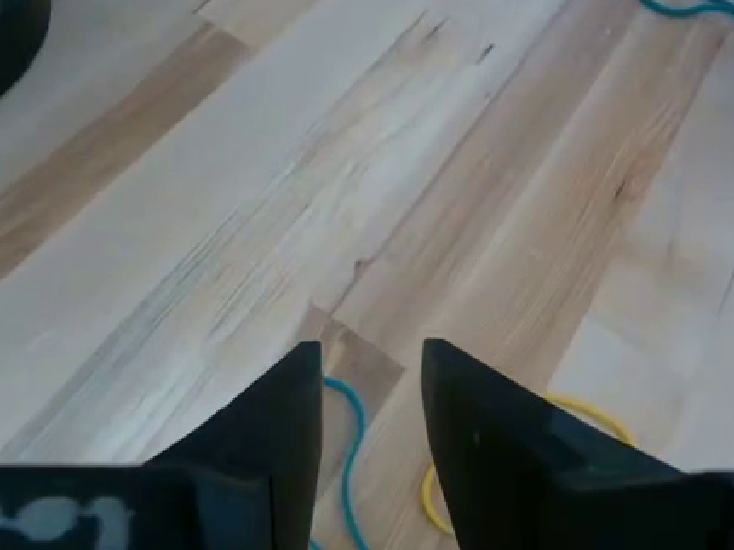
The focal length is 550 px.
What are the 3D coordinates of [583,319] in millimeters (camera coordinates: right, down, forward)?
(80, 17, 212)

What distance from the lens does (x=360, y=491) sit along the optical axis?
0.173 metres

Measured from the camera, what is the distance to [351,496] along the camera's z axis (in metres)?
0.172

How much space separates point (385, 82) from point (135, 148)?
11.3cm

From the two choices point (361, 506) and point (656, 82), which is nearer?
point (361, 506)

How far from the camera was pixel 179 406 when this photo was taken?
0.175 metres

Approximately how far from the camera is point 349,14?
265mm

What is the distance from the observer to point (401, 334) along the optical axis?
0.198 meters

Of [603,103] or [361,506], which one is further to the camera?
[603,103]

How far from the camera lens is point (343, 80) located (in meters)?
0.245

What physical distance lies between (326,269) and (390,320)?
3.0 cm

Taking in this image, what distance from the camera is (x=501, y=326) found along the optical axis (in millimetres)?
206

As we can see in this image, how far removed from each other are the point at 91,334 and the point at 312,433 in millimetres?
128

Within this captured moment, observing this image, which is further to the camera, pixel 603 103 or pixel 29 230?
pixel 603 103

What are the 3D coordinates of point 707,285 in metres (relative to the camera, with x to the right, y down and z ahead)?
(0.135, 0.004, 0.228)

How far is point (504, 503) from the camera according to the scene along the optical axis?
0.071 m

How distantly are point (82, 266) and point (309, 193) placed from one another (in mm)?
88

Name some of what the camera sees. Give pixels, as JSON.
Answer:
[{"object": "yellow band", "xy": [602, 416]}]
